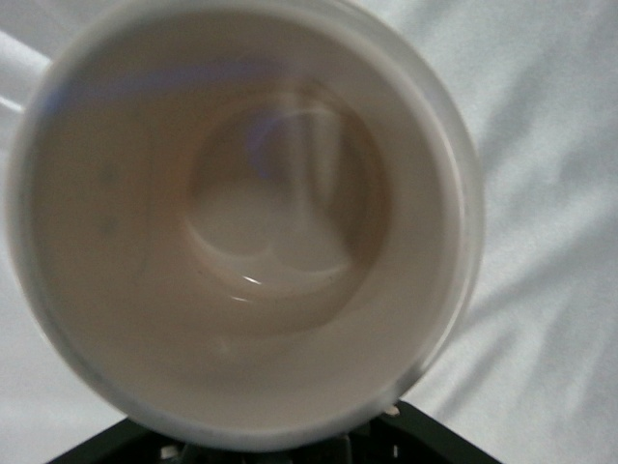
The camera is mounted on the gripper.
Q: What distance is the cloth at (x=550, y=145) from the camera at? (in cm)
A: 16.7 centimetres
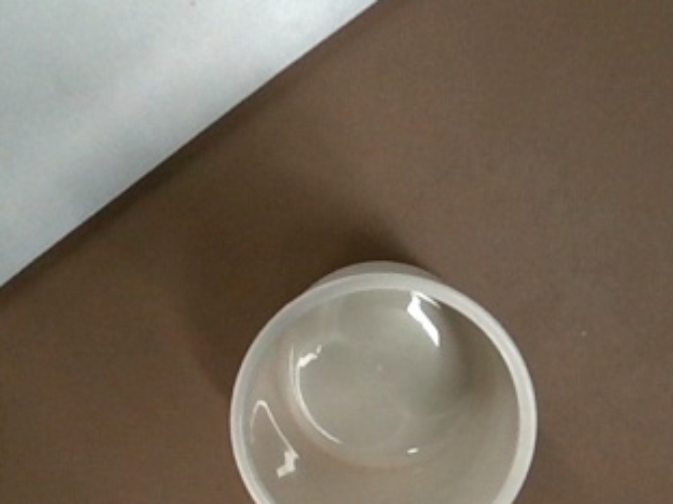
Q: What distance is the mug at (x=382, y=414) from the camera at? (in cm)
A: 33.3 centimetres
